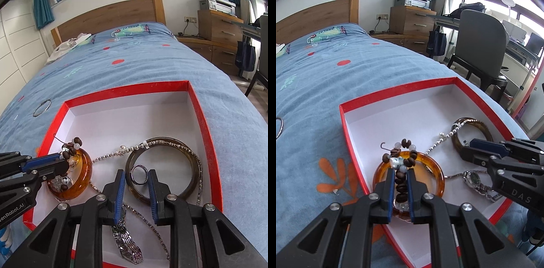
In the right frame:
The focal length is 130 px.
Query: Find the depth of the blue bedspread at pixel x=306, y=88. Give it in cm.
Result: 20.7 cm
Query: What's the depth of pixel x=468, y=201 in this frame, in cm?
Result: 12.5 cm
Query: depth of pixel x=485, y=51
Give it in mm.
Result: 604 mm
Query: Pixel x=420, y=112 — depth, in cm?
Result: 19.4 cm
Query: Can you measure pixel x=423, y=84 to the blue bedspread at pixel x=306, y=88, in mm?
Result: 262 mm
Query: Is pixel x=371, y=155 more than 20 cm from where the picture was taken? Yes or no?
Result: No
